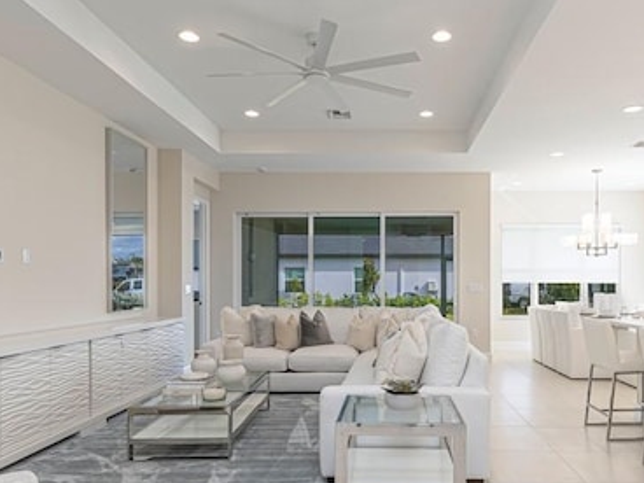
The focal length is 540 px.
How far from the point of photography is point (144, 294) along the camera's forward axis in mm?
6310

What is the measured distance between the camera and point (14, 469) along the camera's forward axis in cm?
349

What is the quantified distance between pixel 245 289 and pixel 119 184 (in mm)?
3187

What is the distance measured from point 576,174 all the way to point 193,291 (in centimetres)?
597

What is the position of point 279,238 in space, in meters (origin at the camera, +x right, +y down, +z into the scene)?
(-0.64, -0.02, 8.65)

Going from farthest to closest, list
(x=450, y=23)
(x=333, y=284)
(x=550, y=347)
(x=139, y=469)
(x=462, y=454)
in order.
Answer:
1. (x=333, y=284)
2. (x=550, y=347)
3. (x=450, y=23)
4. (x=139, y=469)
5. (x=462, y=454)

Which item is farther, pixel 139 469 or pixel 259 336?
pixel 259 336

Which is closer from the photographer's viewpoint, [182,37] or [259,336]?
[182,37]

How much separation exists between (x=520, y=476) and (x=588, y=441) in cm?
105

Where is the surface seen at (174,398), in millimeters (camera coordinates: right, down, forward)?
(-1037, 1123, 3903)

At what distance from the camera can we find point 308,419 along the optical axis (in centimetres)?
453

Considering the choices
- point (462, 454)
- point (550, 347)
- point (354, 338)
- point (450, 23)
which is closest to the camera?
point (462, 454)

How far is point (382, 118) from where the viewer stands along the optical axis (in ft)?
21.4

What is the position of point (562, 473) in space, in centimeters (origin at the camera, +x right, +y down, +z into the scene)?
(152, 146, 316)

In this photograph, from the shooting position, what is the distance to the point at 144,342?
5474 mm

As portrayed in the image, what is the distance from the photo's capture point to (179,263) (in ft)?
22.0

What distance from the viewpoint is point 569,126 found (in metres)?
5.64

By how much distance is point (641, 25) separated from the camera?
336 cm

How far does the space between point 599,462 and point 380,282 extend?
16.8 feet

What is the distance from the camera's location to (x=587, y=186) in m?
9.16

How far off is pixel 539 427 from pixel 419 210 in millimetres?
4448

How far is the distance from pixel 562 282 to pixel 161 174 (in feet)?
23.5

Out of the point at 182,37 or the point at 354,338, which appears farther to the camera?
the point at 354,338
